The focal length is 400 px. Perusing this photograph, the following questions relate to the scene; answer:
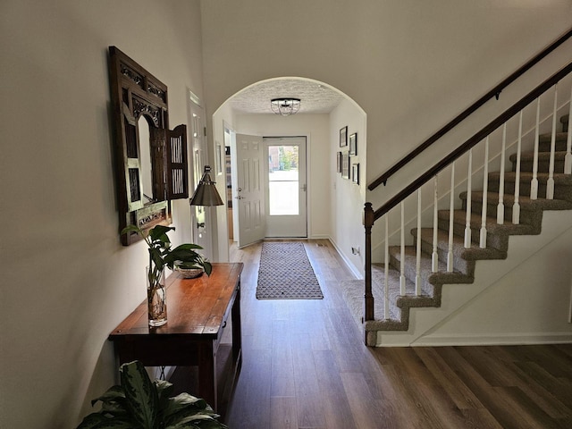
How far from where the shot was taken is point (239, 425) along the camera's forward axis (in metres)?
2.11

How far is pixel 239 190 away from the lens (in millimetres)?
6852

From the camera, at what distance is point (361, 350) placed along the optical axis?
295 cm

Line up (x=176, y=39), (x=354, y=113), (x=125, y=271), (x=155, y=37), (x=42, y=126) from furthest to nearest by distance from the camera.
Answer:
(x=354, y=113)
(x=176, y=39)
(x=155, y=37)
(x=125, y=271)
(x=42, y=126)

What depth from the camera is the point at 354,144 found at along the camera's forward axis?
4.77m

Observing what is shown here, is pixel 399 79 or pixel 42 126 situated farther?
pixel 399 79

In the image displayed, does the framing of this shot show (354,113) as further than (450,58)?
Yes

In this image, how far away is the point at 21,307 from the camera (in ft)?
3.53

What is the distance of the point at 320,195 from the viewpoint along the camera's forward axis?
7.52 meters

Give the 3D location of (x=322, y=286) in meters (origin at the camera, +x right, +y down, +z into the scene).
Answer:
(0.42, 0.83, 4.55)

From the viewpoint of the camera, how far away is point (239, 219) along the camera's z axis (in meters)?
6.85

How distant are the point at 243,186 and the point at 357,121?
9.04 ft

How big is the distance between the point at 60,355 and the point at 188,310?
65 cm

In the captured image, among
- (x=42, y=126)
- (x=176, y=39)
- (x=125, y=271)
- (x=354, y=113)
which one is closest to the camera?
(x=42, y=126)

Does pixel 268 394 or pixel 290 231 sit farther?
pixel 290 231

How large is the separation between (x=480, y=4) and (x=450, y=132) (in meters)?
1.15

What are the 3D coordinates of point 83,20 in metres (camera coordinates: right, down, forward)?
(-0.76, -0.73, 1.49)

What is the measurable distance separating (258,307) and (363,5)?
297 centimetres

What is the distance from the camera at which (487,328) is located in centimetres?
301

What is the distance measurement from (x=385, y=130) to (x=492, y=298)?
1.73m

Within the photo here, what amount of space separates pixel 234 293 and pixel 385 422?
1.07 m

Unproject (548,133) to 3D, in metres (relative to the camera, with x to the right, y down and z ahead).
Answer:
(2.43, -0.75, 3.67)

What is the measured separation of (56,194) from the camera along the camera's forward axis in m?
1.26
